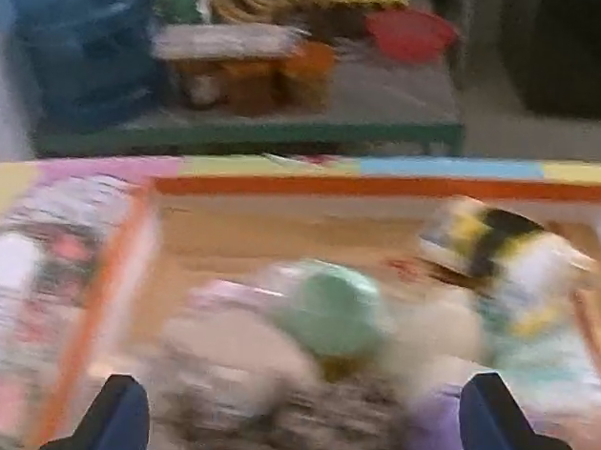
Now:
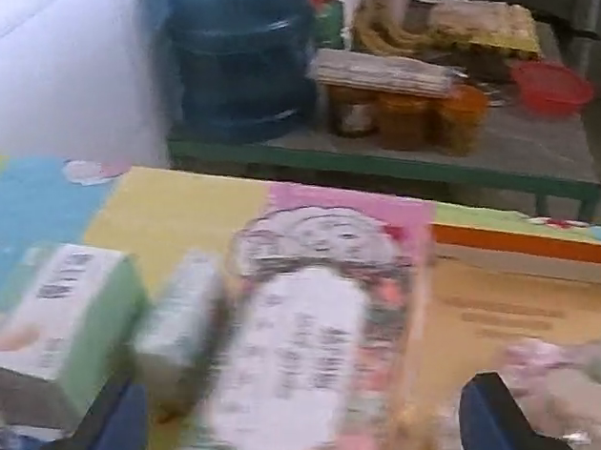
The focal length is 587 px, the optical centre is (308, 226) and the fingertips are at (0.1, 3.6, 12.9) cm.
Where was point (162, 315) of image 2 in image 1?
out of view
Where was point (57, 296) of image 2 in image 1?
out of view
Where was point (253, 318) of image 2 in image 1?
out of view
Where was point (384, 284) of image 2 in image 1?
[64, 240]
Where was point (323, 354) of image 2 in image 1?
out of view
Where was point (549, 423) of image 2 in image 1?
[166, 366]
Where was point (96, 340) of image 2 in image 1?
out of view
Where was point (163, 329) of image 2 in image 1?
out of view
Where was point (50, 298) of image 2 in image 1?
out of view
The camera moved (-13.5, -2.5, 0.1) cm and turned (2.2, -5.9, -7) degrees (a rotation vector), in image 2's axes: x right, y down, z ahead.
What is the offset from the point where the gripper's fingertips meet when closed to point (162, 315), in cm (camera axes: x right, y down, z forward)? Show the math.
Same point in image 1: out of view, so can't triangulate
Depth by eye ≈ 28.5 cm
Right of the camera ≈ -7.3 cm
Down from the camera ≈ 4.5 cm
Offset = (right, down, depth) − fingertips = (-7.3, 4.5, 28.5) − (0.1, 3.6, 12.9) = (-7.4, 0.9, 15.6) cm
Would closing now pinch that exact spot? no
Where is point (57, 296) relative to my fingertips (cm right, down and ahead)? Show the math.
Same point in image 1: out of view, so can't triangulate
Depth by eye ≈ 27.9 cm
Right of the camera ≈ -12.8 cm
Down from the camera ≈ 3.5 cm
Offset = (right, down, depth) − fingertips = (-12.8, 3.5, 27.9) − (0.1, 3.6, 12.9) = (-12.9, -0.1, 15.0) cm
Would closing now pinch that exact spot? no
